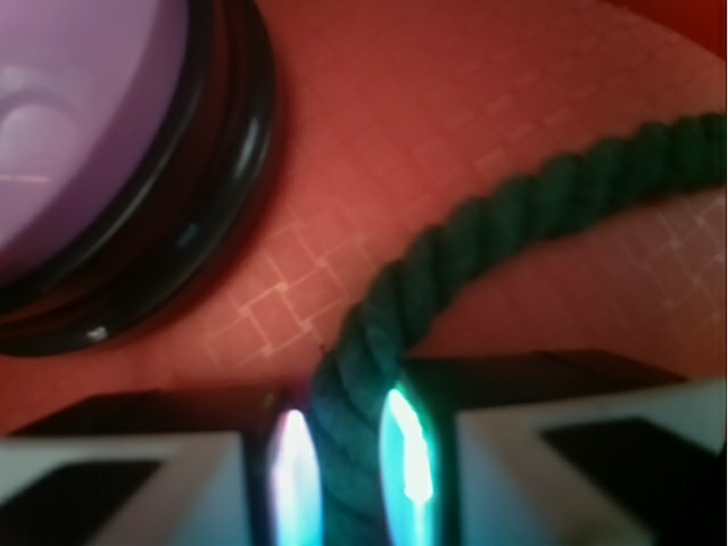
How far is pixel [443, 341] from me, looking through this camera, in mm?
73 mm.

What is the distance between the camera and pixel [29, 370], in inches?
3.2 in.

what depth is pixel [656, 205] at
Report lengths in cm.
7.5 cm.

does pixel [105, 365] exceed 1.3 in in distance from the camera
Yes.

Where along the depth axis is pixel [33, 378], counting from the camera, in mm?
81 mm.

